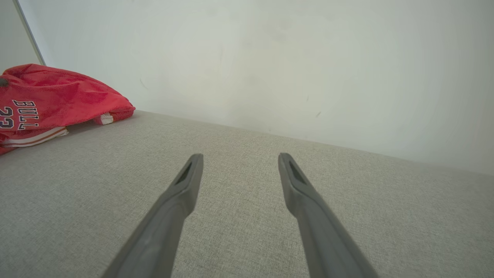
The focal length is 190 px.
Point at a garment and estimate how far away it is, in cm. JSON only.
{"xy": [50, 97], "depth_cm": 30.5}
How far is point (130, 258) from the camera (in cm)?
5.4
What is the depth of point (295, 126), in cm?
47.3
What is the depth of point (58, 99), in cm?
30.9
